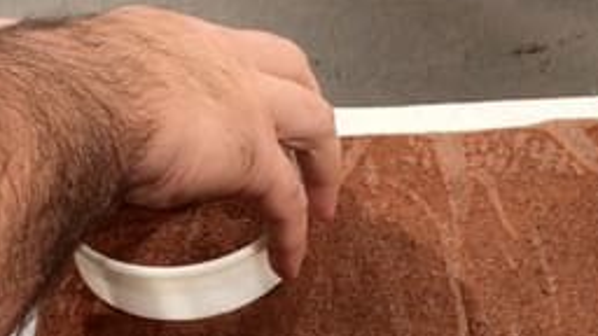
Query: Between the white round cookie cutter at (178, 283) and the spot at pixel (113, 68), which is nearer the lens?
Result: The spot at pixel (113, 68) is nearer.
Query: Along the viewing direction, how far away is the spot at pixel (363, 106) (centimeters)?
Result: Maybe 93.2 cm.
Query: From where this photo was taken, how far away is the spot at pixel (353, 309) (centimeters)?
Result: Approximately 82.7 cm.
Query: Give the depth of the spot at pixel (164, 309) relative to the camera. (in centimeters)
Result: The spot at pixel (164, 309) sits about 81.1 cm away.
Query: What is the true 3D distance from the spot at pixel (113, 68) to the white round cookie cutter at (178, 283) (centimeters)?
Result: ~16.3 cm
